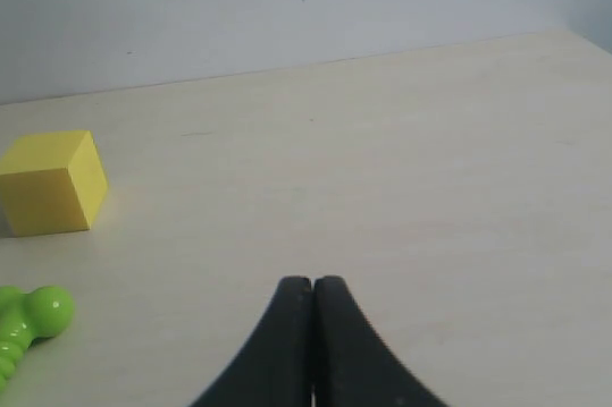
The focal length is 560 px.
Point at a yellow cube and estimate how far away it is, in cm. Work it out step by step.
Position in the image: (48, 181)
Opposite edges: (43, 134), (53, 232)
Span in the image = √((53 − 43)² + (232 − 134)²) = 99 px
Physical span ≈ 7.9 cm
Distance from the camera = focal length × physical span / span in the image = 560 × 7.9 / 99 = 44.7 cm
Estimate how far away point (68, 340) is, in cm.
33.8
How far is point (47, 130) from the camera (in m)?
0.587
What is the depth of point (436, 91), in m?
0.591
